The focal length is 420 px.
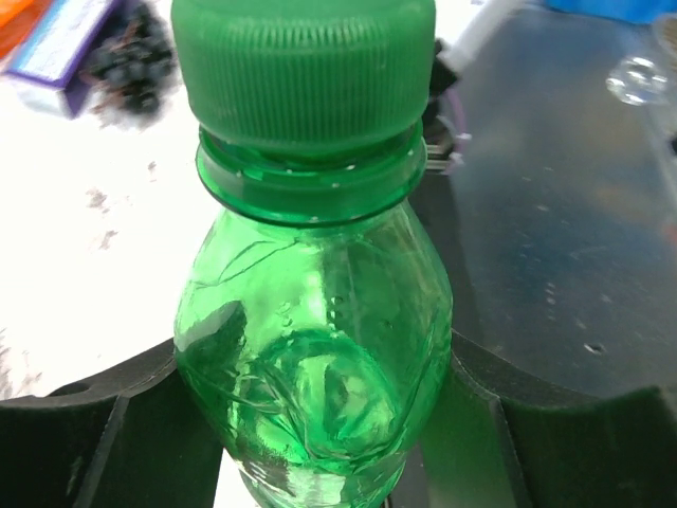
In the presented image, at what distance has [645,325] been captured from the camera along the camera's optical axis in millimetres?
480

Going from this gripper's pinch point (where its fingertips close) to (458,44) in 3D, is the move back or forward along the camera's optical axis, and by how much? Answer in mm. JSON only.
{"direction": "forward", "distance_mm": 178}

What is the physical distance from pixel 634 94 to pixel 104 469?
2.603 ft

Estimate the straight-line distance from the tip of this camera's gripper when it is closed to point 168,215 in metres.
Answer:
0.290

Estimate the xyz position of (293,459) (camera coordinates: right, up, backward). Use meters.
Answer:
(-0.010, -0.042, -0.087)

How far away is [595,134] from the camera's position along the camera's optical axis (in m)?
0.579

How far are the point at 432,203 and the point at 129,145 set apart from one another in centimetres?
31.9

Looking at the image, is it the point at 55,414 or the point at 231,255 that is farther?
the point at 231,255

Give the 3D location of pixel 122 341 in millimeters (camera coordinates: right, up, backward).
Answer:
(-180, -68, -338)

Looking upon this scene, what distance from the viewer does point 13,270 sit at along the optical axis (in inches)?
13.23

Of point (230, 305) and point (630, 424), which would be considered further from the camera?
point (230, 305)

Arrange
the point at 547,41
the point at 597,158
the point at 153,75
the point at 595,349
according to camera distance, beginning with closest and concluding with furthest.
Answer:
1. the point at 153,75
2. the point at 595,349
3. the point at 597,158
4. the point at 547,41

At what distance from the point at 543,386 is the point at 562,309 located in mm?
439

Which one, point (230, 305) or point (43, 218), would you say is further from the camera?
point (43, 218)

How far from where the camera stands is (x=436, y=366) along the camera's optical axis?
0.304ft

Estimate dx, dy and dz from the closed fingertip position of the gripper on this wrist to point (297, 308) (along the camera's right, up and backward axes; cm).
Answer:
(-0.2, 1.0, 7.2)

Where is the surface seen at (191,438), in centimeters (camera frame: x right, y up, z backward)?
(-3.5, -4.1, -9.5)

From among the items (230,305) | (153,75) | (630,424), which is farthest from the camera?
(153,75)

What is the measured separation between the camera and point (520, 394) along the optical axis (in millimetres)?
68

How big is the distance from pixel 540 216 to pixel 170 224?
0.416 metres

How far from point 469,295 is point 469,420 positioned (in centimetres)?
37.7

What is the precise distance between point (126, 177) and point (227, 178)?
0.375m

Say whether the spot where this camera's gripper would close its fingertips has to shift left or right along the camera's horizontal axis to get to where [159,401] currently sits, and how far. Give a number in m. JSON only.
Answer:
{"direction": "left", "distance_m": 0.028}

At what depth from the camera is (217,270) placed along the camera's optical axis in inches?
3.25

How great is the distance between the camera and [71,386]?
0.076 meters

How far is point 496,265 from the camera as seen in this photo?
0.458m

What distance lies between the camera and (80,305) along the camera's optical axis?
340 mm
